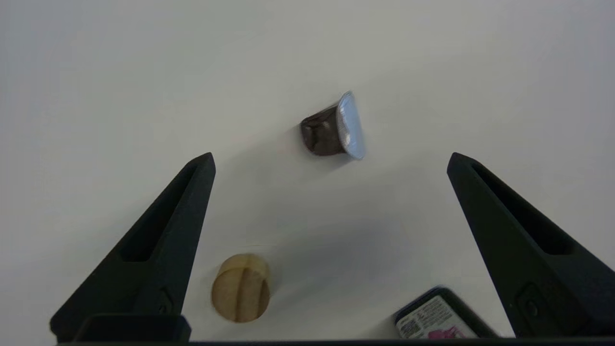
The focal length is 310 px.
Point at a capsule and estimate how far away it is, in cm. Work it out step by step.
Location: (332, 129)
Edges: (300, 134), (360, 124)
Size in pixels = sqrt((360 - 300)^2 + (134 - 124)^2) = 61 px
Physical size ≈ 3.3 cm
Distance from the camera = focal length * physical size / size in pixels = 310 * 3.3 / 61 = 16.8 cm
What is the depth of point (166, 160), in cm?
17.6
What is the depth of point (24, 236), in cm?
17.7
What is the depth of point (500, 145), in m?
0.183
